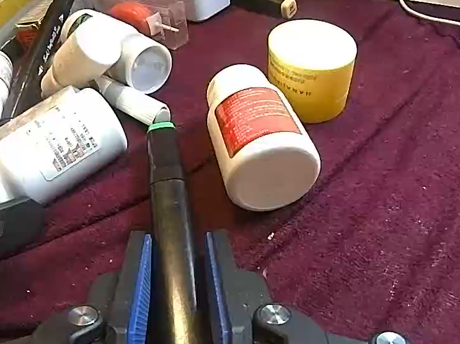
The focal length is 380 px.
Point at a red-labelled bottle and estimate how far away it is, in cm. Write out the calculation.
Location: (260, 140)
Endpoints: (213, 149), (301, 123)
Size in pixels = √((301 - 213)² + (149 - 123)²) = 92 px
True size ≈ 3.1 cm
Distance from the camera = focal length × true size / size in pixels = 380 × 3.1 / 92 = 12.8 cm
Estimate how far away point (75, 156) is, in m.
0.15
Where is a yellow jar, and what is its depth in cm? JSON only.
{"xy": [312, 71], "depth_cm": 14.4}
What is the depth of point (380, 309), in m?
0.10
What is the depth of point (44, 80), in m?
0.20
